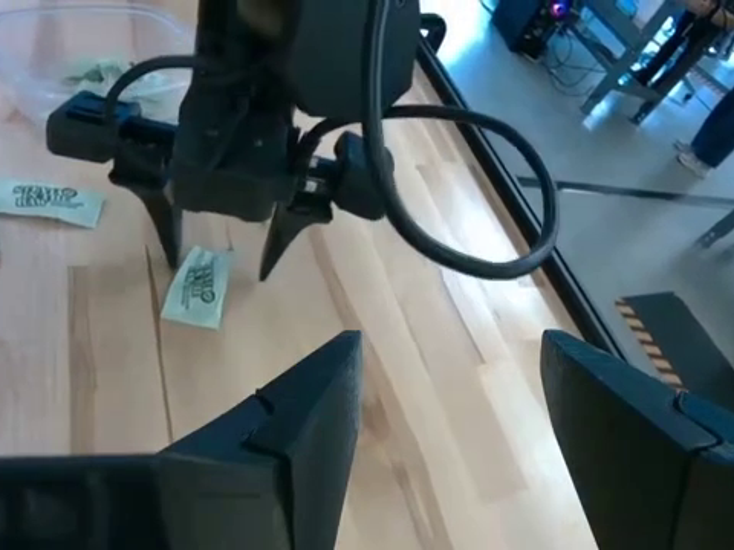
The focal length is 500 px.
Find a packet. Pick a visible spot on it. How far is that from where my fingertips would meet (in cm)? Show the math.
Where the fingertips would meet: at (464, 357), depth ~ 10.9 cm
Packet: at (199, 284), depth ~ 32.3 cm
Forward = object depth - fingertip depth = 32.3 - 10.9 = 21.4 cm
Right of the fingertips ~ -15.2 cm
Down from the fingertips ~ -1.0 cm
Straight-line distance = sqrt(forward**2 + right**2 + down**2) = sqrt(21.4**2 + (-15.2)**2 + (-1.0)**2) = 26.3 cm
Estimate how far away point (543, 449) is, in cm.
37.1
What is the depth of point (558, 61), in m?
3.593
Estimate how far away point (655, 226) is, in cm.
273.4
